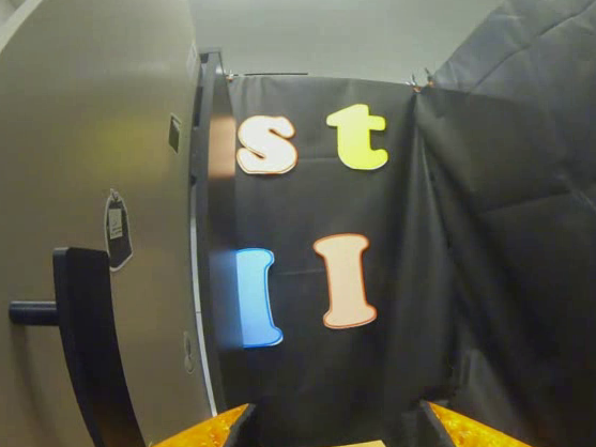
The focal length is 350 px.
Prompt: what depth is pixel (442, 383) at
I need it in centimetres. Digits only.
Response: 81.1

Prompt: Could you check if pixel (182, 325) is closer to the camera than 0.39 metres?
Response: Yep

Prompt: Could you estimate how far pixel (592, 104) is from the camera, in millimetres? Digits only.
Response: 372

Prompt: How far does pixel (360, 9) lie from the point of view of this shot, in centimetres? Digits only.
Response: 121.1

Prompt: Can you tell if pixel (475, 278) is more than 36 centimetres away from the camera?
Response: Yep

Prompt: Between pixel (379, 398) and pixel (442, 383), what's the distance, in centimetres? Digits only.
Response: 19.4

